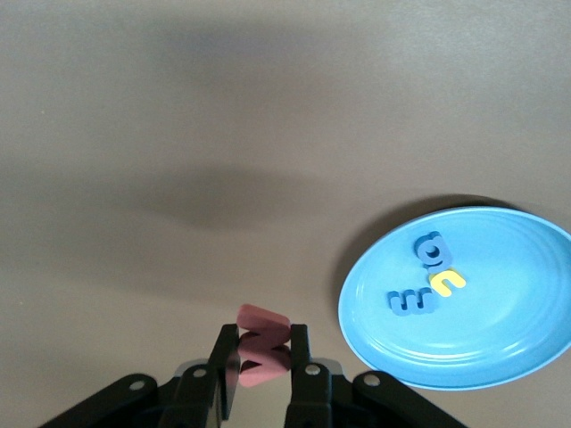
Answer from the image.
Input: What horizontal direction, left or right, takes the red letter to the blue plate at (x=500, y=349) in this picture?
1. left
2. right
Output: 2. right
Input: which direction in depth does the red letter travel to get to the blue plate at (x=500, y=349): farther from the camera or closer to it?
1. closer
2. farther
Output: 2. farther
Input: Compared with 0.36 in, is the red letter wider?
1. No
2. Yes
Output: 2. Yes
